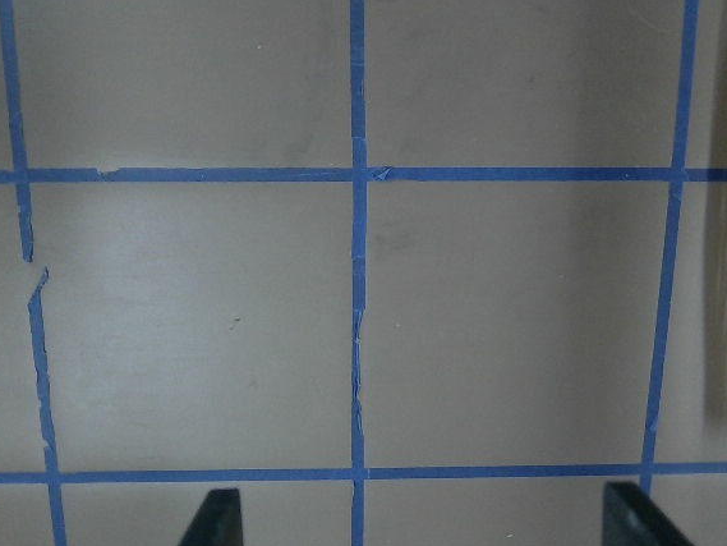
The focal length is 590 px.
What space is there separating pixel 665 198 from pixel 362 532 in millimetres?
358

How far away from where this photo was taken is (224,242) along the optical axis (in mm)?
446

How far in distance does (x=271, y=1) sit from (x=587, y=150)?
0.249m

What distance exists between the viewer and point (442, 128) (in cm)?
43.2

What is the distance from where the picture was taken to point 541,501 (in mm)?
489

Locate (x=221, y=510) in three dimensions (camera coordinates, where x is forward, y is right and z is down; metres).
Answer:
(0.132, -0.032, 0.053)

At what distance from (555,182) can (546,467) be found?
9.11 inches

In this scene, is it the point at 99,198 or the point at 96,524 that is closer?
the point at 99,198

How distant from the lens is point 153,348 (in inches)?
18.15

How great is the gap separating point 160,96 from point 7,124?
0.367 feet

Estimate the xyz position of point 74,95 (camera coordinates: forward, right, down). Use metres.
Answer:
(0.426, -0.204, -0.126)

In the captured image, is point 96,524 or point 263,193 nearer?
point 263,193

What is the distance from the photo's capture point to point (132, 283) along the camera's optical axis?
45.1cm

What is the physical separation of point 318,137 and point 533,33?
168 millimetres

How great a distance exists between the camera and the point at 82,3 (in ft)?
1.359

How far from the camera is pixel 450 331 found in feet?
1.512

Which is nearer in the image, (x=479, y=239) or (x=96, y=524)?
(x=479, y=239)

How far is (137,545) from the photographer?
492 mm

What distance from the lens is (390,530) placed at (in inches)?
19.37

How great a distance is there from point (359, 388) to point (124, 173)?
238mm

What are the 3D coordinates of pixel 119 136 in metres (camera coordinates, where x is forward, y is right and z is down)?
(0.431, -0.175, -0.098)
